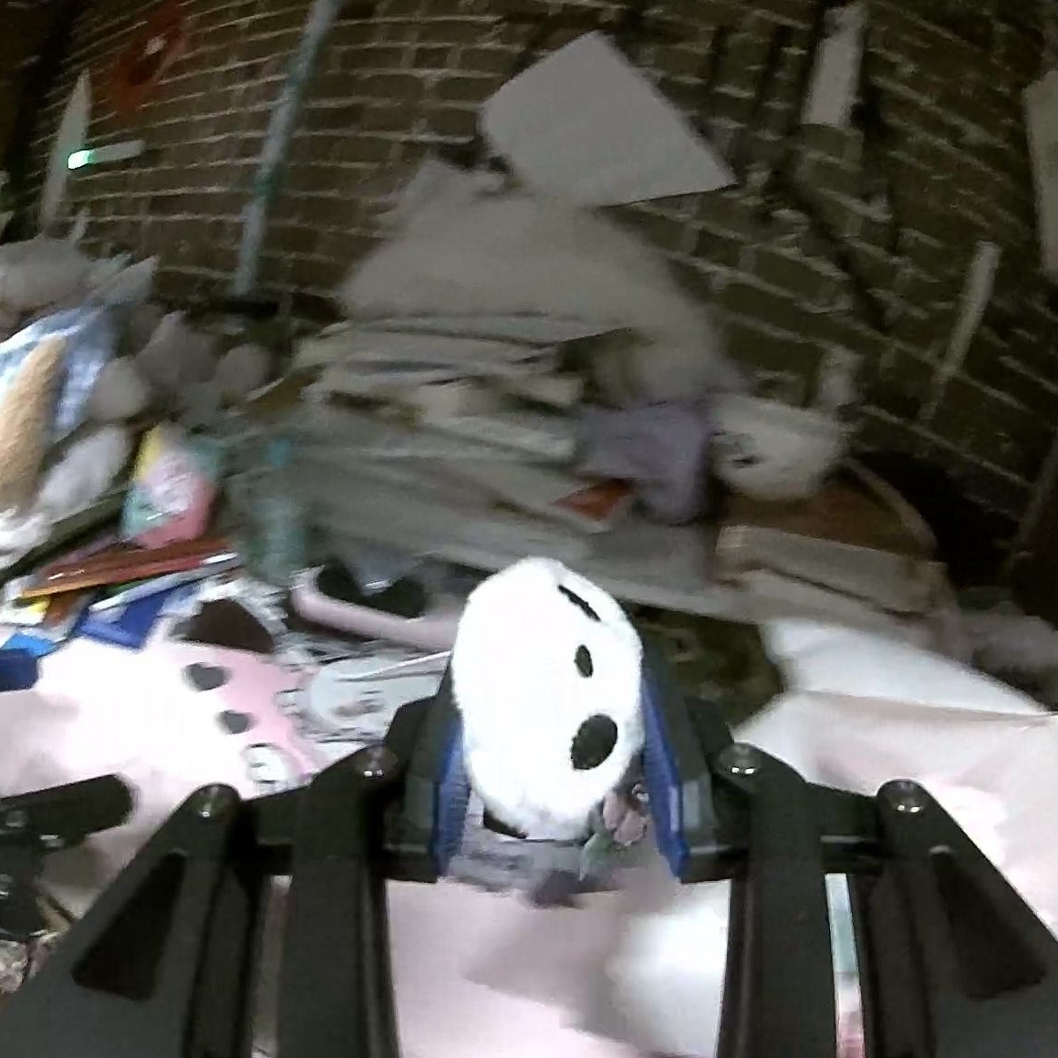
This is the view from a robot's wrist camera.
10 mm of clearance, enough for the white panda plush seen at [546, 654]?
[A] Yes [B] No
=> B
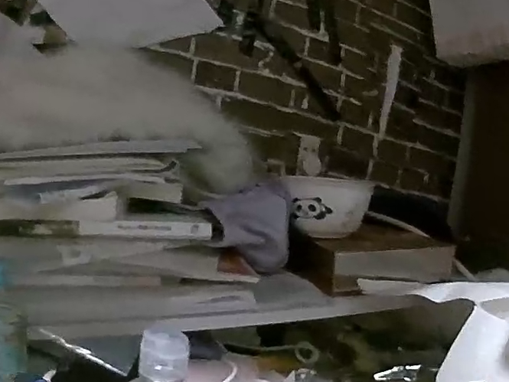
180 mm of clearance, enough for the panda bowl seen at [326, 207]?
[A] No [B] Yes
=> B
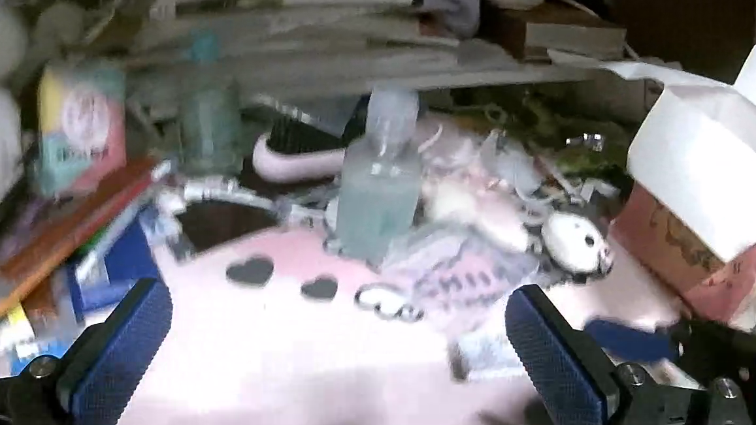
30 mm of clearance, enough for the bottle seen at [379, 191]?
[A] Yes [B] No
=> B
